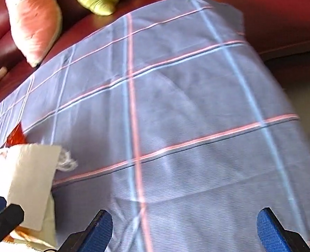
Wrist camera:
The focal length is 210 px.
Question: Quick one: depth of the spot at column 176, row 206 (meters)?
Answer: 0.220

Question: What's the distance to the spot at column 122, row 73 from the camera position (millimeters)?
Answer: 381

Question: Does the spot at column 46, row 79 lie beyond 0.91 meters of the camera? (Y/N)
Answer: N

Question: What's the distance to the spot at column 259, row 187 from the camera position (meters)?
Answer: 0.195

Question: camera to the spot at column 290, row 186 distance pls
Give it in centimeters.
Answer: 18.2

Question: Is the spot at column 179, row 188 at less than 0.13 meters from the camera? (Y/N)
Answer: N

